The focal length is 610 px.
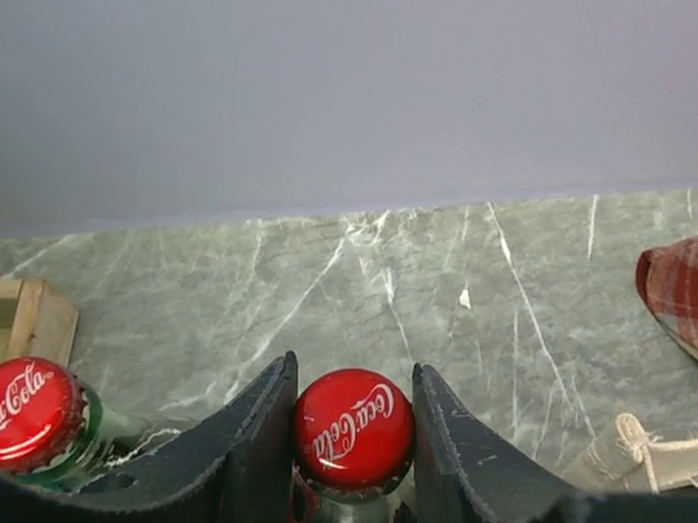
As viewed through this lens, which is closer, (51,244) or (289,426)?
(289,426)

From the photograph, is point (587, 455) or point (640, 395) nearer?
point (587, 455)

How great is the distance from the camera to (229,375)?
0.445m

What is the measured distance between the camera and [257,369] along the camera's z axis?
44.5 cm

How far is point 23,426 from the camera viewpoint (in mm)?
136

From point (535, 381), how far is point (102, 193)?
1.195 ft

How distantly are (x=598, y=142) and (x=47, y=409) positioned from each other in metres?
0.434

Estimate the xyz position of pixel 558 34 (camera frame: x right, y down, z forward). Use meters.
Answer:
(0.131, -0.142, 0.380)

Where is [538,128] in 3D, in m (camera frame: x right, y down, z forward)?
(0.141, -0.098, 0.448)

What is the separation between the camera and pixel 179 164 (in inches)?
18.47

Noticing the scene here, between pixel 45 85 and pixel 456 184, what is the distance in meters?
0.302

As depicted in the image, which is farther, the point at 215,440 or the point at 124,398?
the point at 124,398

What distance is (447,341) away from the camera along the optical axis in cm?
44.7

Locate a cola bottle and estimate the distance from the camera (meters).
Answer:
[351,426], 0.099 meters

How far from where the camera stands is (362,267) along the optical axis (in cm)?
48.6

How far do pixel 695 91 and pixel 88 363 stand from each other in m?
0.483

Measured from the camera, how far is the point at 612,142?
46.1 centimetres

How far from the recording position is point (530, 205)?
0.508 m
